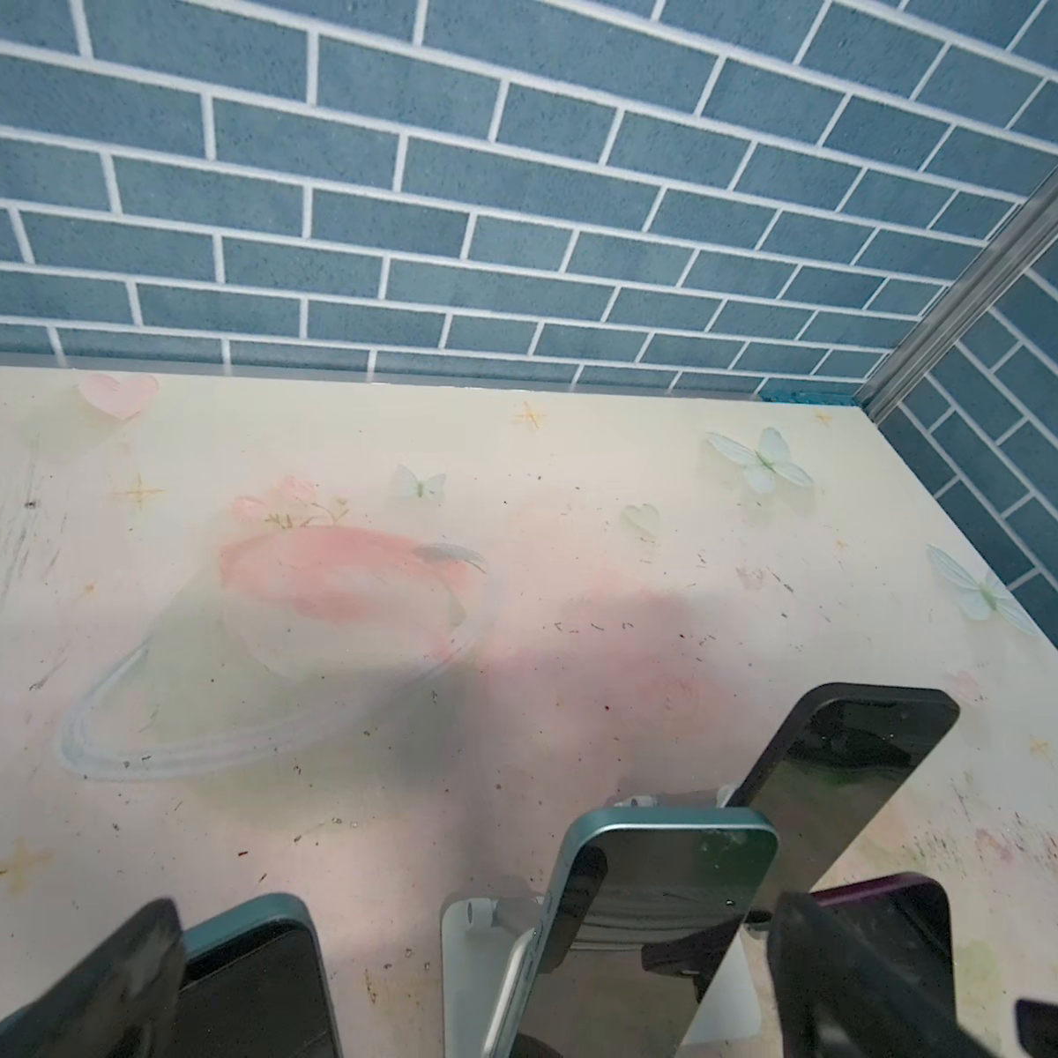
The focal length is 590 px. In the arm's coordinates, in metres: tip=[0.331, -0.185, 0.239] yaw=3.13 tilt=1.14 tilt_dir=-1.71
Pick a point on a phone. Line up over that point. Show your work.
Phone: at (655, 872)
Spot straight below the gripper: (327, 1021)
Gap right in the picture ≈ 0.079 m
Gap up in the picture ≈ 0.026 m
Picture right, in the arm's axes = (cos(yaw), sin(yaw)) = (cos(3.13), sin(3.13)) = (-1.000, 0.012)
Picture up, in the arm's axes = (-sin(yaw), cos(yaw)) = (-0.012, -1.000)
Move = gap right × picture right + gap up × picture up = 0.079 × (-1.000, 0.012) + 0.026 × (-0.012, -1.000) = (-0.079, -0.025) m
New position = tip + move = (0.331, -0.185) + (-0.079, -0.025) = (0.252, -0.210) m
Length of the move = √((-0.079)² + (-0.025)²) = 0.083 m
Lined up before moving (within 0.02 m)? 0.083 ≥ 0.02, so no
